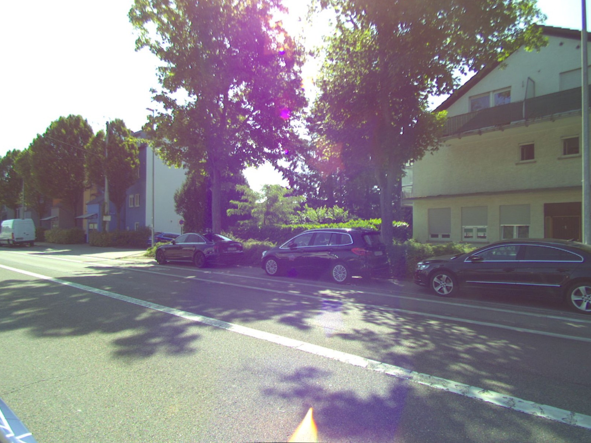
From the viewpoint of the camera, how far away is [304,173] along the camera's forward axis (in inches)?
1533

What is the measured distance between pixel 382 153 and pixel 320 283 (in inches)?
188

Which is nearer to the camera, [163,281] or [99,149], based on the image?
[163,281]

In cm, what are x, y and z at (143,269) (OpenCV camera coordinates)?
(-612, 187, 1473)

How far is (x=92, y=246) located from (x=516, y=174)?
3276 cm

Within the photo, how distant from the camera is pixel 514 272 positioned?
795 cm

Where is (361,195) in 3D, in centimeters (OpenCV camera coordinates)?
(595, -232, 3373)

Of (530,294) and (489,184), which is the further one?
(489,184)

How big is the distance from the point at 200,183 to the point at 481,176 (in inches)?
681

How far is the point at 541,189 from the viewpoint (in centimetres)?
1530

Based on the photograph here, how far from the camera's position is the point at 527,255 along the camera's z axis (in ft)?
25.8

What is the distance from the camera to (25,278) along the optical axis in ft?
35.7

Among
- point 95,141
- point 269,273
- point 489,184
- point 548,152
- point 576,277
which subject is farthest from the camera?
point 95,141

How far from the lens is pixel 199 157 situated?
19540mm

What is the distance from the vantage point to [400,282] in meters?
11.1

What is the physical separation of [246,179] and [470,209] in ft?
50.9

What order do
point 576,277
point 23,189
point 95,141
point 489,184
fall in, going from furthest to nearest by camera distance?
point 23,189 → point 95,141 → point 489,184 → point 576,277

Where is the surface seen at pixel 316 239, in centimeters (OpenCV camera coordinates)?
(65, 57, 1167)

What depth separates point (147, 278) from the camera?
1131 cm

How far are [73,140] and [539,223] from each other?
4048 centimetres

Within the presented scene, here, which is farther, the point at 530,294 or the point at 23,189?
the point at 23,189

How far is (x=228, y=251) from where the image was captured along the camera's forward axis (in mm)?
15073

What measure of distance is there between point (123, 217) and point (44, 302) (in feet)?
106
